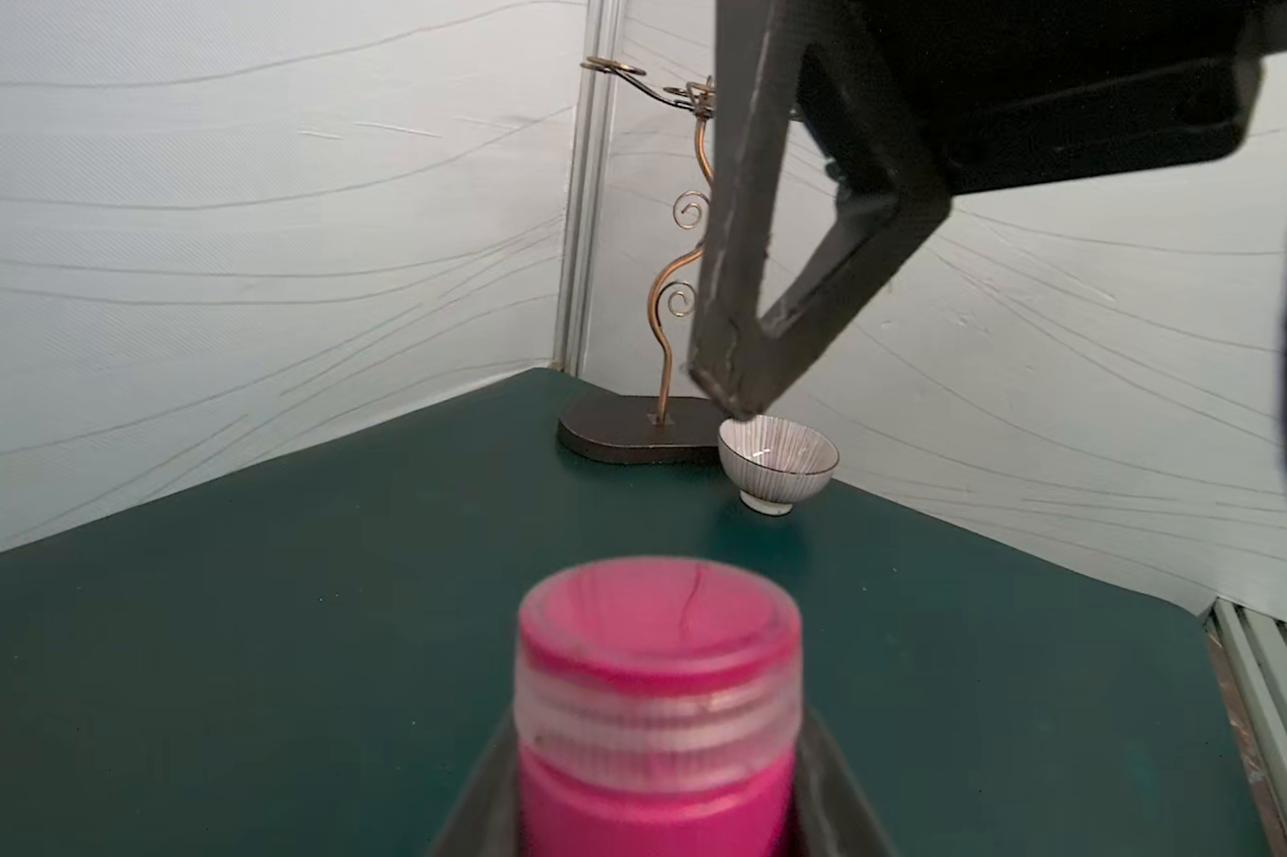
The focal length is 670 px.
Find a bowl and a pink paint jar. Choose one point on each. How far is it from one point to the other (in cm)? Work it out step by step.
Bowl: at (786, 445), depth ~ 65.3 cm
Pink paint jar: at (660, 647), depth ~ 7.3 cm
Offset across the image ~ 12.7 cm
Depth offset = 65.3 - 7.3 = 58.0 cm
Distance = sqrt(offset across the image**2 + depth offset**2) = sqrt(12.7**2 + 58.0**2) = 59.4 cm
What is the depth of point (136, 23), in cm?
41.2
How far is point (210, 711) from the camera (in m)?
0.34
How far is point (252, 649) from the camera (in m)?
0.38
